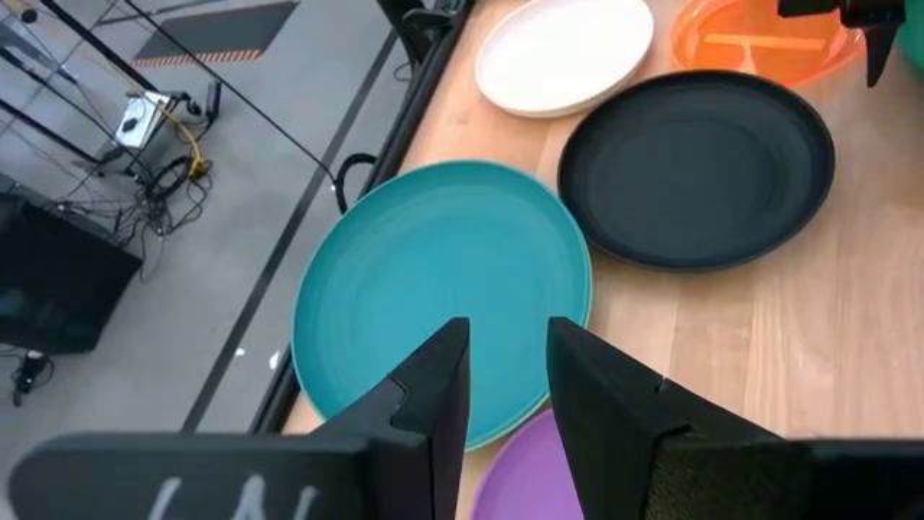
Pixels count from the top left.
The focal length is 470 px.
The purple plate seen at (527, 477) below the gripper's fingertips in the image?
Yes.

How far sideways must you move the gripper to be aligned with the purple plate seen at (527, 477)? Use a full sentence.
To line the gripper up with the purple plate seen at (527, 477), it needs to move 3.0 cm to the right.

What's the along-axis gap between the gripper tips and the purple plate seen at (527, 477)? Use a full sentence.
The approach-axis offset between the TCP and the purple plate seen at (527, 477) is 14.7 cm.

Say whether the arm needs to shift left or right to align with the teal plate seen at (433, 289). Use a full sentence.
Relative to my fingers, the teal plate seen at (433, 289) is on my left.

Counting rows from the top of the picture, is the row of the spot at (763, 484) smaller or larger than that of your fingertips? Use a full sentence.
The row number is larger for the spot at (763, 484).

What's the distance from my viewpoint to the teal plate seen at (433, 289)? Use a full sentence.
The range from the camera to the teal plate seen at (433, 289) is 40.5 cm.

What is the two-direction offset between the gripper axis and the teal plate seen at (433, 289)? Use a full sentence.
In the gripper's frame, pointing the fingers straight at the teal plate seen at (433, 289) calls for a shift of 3.9 cm to the left and 10.3 cm down.

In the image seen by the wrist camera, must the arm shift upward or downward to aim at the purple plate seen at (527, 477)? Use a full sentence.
For the jaws to point directly at the purple plate seen at (527, 477), the camera frame direction is down.

